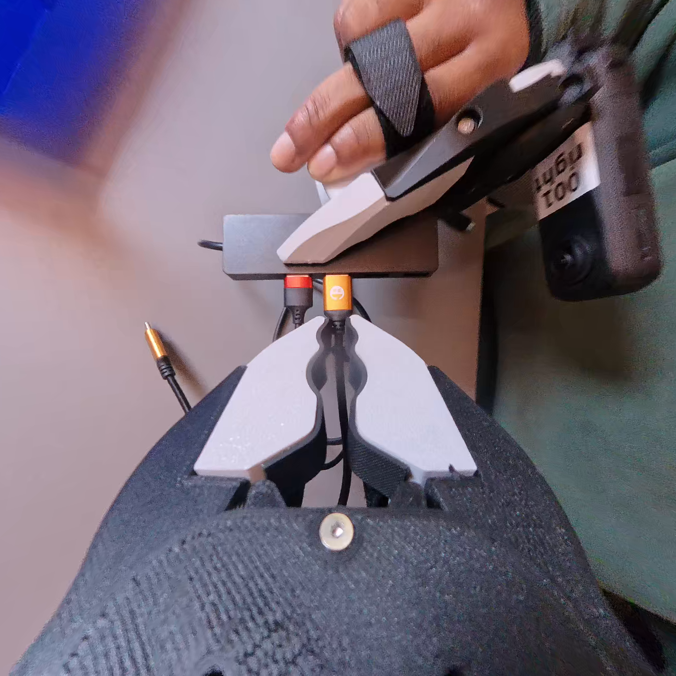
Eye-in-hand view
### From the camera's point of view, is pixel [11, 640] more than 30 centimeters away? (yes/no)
No

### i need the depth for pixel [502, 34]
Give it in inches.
Close to 4.3 inches.

